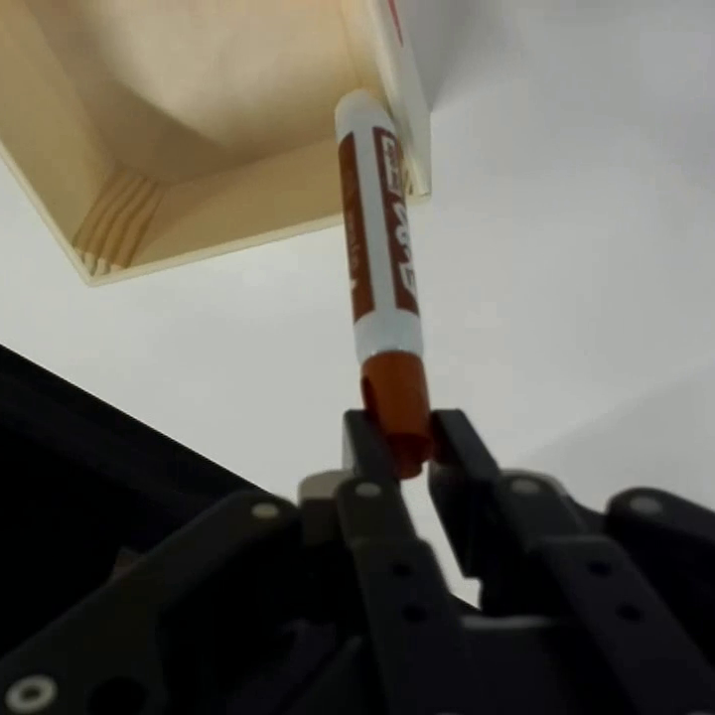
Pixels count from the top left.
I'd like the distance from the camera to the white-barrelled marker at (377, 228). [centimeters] 19.0
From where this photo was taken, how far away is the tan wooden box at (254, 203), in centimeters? 26.7
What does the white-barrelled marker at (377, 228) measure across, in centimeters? 1.6
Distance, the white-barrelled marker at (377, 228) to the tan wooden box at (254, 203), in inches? 3.4
